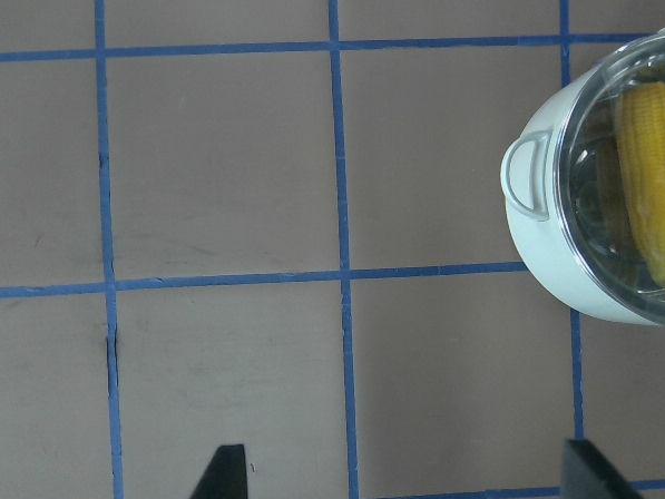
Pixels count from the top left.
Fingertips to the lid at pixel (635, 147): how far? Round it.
16in
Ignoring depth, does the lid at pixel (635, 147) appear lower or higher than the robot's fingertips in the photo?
higher
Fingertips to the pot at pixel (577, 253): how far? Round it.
12in
